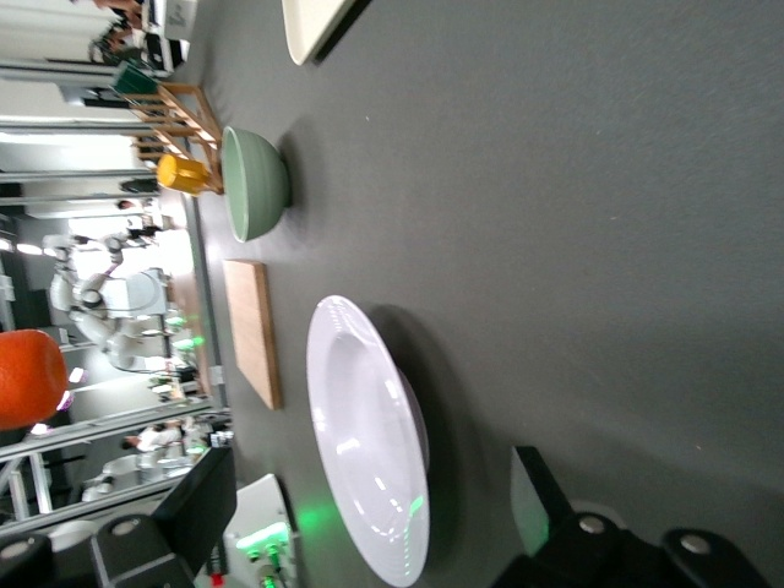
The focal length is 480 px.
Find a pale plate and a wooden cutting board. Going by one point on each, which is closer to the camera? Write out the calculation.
Pale plate: at (311, 21), depth ≈ 40.2 cm
Wooden cutting board: at (246, 276), depth ≈ 79.1 cm
Depths: 40.2 < 79.1
Closer to the camera: pale plate
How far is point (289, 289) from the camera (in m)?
0.615
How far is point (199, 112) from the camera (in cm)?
105.4
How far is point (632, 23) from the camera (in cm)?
16.3
